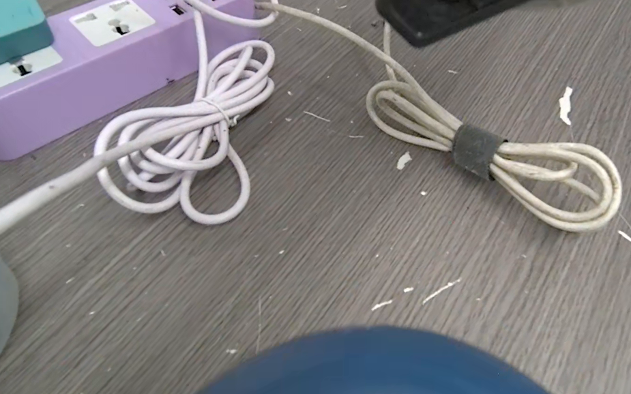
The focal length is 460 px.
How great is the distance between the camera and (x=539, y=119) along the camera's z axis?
0.256 m

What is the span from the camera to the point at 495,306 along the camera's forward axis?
0.186 m

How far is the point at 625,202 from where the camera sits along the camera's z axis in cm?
21.7

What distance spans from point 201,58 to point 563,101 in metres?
0.214

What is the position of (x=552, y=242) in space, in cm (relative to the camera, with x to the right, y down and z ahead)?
(11.4, 2.0, 20.4)

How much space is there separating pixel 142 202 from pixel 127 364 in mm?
75

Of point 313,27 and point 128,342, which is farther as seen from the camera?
point 313,27

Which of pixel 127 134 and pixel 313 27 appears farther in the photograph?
pixel 313 27

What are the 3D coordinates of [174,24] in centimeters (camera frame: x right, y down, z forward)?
(-7.5, -8.9, 26.8)

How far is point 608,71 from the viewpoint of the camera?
0.928 ft

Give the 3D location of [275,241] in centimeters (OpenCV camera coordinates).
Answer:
(-1.6, 1.9, 21.2)

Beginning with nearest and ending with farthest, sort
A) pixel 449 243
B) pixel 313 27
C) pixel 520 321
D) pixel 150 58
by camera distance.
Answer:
pixel 520 321, pixel 449 243, pixel 150 58, pixel 313 27

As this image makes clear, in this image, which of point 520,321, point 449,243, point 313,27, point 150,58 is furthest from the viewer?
point 313,27

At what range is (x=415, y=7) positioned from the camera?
99 millimetres

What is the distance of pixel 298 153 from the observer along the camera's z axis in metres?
0.246

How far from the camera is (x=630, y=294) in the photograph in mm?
186

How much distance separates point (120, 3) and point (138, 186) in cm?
11.7

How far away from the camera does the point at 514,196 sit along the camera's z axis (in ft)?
0.709

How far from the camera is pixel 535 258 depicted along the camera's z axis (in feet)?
0.654

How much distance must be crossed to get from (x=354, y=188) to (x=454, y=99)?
0.302 feet

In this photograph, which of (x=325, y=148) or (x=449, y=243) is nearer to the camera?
(x=449, y=243)

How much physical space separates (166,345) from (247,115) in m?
0.127

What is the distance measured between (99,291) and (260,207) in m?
0.074
